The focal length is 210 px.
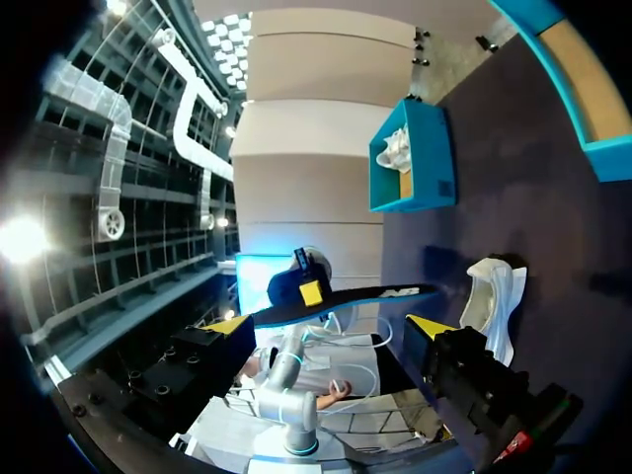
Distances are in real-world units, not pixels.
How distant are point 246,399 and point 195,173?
19.432 feet

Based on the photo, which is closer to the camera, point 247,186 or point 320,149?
point 320,149

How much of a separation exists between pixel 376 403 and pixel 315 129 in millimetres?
3025

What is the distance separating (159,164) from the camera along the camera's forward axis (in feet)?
11.396

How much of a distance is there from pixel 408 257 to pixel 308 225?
1.439 m

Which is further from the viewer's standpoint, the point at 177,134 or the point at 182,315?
the point at 182,315

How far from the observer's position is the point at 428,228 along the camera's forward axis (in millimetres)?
631

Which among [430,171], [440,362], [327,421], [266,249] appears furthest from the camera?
[266,249]

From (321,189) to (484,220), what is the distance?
5.397 ft

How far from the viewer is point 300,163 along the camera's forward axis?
1.714 m

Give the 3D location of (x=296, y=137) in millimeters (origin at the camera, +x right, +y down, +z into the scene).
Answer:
(-296, -941, 1679)

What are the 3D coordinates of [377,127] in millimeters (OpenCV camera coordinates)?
(476, -1145, 1808)

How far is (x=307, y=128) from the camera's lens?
5.625 feet

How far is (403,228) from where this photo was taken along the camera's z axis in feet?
2.705

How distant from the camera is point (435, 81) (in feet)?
4.516

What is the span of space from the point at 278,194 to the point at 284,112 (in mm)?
856

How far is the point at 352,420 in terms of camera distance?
1.433m

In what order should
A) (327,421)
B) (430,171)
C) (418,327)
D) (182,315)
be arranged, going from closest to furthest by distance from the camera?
(418,327) < (430,171) < (327,421) < (182,315)

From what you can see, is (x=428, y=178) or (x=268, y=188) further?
(x=268, y=188)

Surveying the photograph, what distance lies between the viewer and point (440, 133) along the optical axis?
1.520 ft

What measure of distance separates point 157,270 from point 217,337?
605.2 cm

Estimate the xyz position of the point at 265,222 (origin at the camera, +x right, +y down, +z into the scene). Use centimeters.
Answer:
(-66.0, -20.8, 205.0)

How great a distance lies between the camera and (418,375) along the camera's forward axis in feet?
1.962
